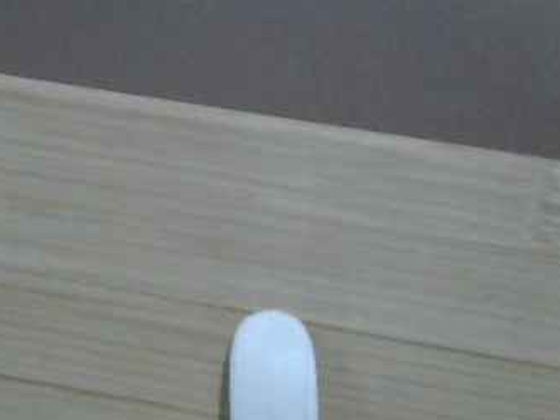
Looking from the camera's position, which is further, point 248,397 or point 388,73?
point 388,73

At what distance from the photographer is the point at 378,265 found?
0.535 ft

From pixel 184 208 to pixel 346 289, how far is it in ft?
0.12

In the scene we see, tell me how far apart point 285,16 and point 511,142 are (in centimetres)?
5.8

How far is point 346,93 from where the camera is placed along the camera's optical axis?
0.18 metres

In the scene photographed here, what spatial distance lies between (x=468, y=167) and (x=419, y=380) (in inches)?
1.75

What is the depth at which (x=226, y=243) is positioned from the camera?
0.16 metres

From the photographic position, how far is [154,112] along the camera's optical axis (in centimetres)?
16.2

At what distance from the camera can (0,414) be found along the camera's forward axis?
0.16 meters

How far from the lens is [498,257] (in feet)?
0.54

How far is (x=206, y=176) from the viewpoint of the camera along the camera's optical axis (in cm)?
16.2

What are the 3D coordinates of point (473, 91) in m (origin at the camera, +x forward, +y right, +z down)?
(0.180, 0.043, -0.027)

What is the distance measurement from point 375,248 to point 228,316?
0.109 feet

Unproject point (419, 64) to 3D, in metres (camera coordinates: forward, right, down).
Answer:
(0.179, 0.031, -0.033)

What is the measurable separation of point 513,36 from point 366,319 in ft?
0.24

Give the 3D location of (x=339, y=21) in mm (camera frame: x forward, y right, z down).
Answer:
(179, 14, -43)

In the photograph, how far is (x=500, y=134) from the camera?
18.0cm

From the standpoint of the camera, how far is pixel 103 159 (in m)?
0.16

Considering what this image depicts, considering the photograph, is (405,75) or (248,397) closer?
(248,397)

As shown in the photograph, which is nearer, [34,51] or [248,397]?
[248,397]

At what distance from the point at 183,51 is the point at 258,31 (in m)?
0.02
